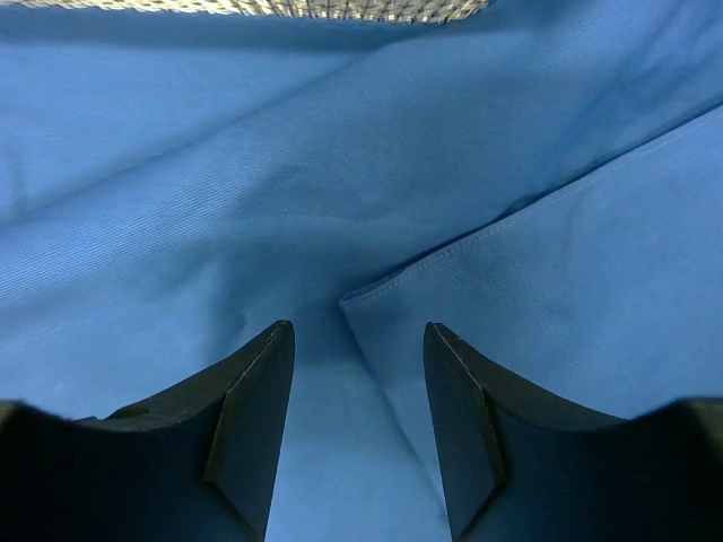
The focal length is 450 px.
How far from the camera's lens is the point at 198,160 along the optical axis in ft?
0.482

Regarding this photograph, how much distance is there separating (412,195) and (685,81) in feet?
0.339

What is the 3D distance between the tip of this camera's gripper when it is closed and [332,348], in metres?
0.023

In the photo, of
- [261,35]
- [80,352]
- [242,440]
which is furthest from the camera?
[80,352]

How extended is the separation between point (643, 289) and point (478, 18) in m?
0.119

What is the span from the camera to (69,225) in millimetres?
148

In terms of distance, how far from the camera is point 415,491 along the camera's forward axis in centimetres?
18.8

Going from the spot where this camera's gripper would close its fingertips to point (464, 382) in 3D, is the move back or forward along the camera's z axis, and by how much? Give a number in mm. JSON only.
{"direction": "back", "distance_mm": 59}

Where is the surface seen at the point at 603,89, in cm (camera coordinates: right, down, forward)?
(8.4, -6.2, 15.2)

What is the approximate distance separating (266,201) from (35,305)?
3.50 inches

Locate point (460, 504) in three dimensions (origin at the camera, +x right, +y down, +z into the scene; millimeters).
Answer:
(21, 49, 92)

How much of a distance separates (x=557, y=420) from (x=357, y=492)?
0.143m

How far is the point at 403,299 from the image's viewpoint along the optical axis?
0.542 ft

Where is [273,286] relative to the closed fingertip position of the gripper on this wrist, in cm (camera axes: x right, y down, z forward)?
(-2.8, -1.3, 1.0)

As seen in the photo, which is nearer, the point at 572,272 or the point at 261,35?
the point at 261,35

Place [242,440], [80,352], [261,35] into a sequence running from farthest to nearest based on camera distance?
1. [80,352]
2. [261,35]
3. [242,440]

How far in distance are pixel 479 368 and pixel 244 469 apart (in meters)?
0.054

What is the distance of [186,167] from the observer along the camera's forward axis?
0.147 meters

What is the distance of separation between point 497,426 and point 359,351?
104 millimetres

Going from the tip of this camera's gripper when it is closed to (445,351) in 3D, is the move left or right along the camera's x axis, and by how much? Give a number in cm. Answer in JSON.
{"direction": "right", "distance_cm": 2.5}

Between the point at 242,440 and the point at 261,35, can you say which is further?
the point at 261,35

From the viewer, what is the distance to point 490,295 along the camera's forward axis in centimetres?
16.8

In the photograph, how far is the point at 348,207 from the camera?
0.155m

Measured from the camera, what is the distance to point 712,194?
16.5cm

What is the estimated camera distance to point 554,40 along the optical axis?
0.481ft

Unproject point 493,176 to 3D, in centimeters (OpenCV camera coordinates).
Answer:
(4.7, -3.3, 15.6)
